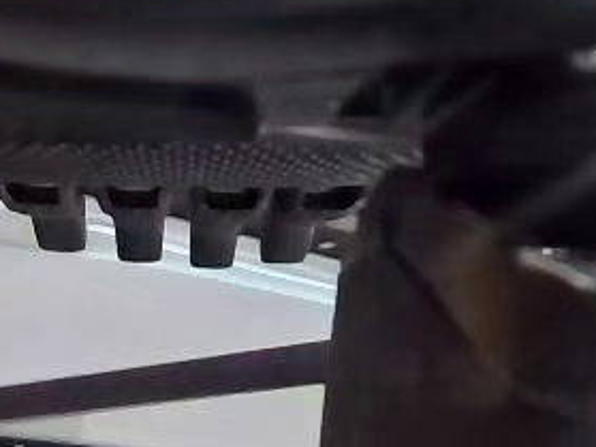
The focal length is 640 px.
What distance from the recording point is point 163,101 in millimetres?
54

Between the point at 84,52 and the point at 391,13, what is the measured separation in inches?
0.87

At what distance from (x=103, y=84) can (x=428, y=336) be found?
3.3 cm

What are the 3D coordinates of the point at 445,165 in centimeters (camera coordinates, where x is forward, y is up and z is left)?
(5.7, 0.4, -1.2)

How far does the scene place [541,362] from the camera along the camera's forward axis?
1.89 inches

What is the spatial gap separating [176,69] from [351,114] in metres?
0.015

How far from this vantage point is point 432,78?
5.4cm

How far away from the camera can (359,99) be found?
5.6 cm

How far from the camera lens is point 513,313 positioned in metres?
0.049

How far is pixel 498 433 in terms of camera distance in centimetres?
5.0

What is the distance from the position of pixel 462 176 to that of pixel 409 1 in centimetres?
1.4

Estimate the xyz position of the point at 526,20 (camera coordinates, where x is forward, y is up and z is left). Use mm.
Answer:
(51, 13, -15)

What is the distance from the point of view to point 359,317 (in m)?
0.062

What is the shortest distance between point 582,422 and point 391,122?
2.8 cm

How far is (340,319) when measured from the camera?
0.215ft

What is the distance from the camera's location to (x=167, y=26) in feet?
0.159

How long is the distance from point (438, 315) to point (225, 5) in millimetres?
29

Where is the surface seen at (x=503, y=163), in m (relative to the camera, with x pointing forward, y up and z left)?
(0.055, 0.004, -0.015)
